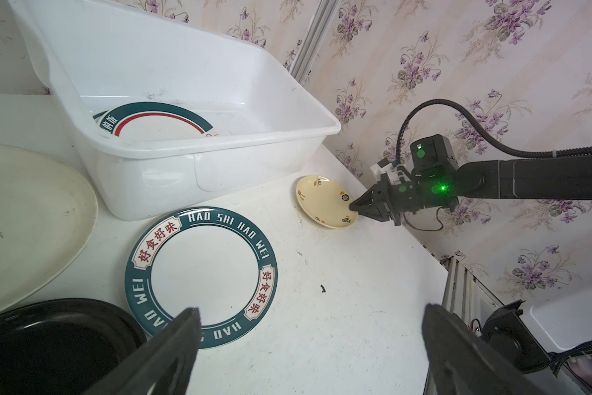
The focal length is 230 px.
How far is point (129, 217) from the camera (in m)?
0.290
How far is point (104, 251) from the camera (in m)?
0.269
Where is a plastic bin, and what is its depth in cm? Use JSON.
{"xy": [110, 56], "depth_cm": 38.1}
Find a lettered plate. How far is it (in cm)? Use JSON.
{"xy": [201, 262], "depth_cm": 30.9}
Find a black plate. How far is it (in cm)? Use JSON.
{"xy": [60, 343], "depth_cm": 20.1}
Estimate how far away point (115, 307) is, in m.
0.227
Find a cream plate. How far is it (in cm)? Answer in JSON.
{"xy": [323, 198], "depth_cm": 54.3}
